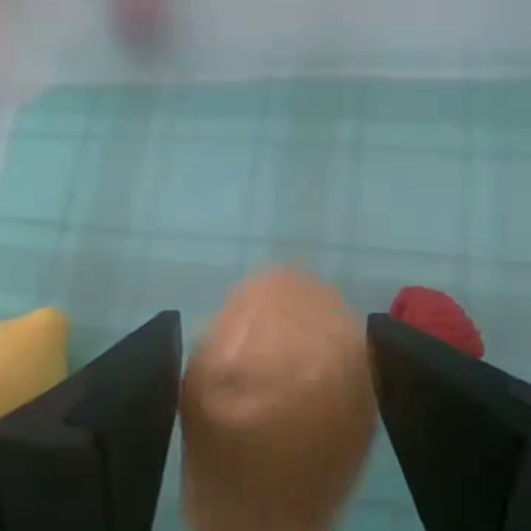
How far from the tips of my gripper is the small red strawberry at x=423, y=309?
About 0.053 m.
